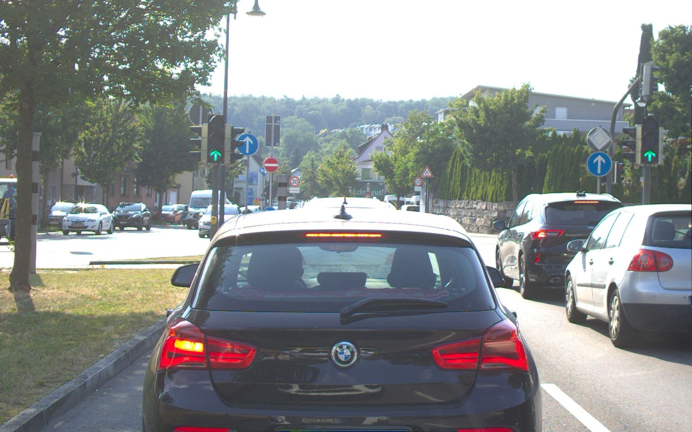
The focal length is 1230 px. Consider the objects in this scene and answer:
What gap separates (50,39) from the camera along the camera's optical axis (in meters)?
15.4

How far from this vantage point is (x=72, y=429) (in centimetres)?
799

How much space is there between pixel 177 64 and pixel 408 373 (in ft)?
45.8

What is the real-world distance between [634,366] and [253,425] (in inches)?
285

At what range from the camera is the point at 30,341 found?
11.8 meters

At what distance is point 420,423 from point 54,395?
453cm

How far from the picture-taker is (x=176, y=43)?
16.1m

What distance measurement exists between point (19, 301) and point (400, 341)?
12.4 m

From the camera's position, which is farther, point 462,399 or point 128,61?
point 128,61

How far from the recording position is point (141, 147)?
254ft

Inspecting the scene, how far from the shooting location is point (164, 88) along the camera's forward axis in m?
17.1

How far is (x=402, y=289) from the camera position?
552 centimetres

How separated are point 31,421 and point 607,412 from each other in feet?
13.4

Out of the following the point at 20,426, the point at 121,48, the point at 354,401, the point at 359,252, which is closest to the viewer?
the point at 354,401

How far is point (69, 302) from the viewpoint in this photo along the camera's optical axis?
53.8ft

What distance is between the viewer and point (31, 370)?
9772 mm

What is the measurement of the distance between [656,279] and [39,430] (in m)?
6.70

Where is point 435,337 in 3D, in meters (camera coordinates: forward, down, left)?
(4.98, 0.50, -0.37)

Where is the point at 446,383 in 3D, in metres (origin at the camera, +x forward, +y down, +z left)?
(4.91, 0.68, -0.41)

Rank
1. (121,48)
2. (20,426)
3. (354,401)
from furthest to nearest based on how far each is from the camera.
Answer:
(121,48)
(20,426)
(354,401)

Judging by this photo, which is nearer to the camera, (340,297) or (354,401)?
(354,401)

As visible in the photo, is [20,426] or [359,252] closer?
[359,252]

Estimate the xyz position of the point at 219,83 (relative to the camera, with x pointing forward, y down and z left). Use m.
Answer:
(16.99, -1.75, 1.71)
